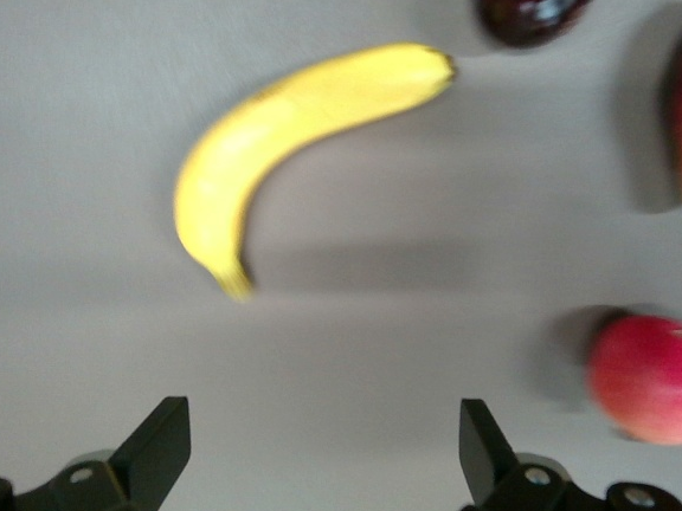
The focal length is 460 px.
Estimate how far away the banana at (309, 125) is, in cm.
25.5
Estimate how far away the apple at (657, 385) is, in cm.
28.0
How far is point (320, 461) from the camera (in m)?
0.354
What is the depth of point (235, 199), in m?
0.255
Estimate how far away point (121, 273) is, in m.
0.301
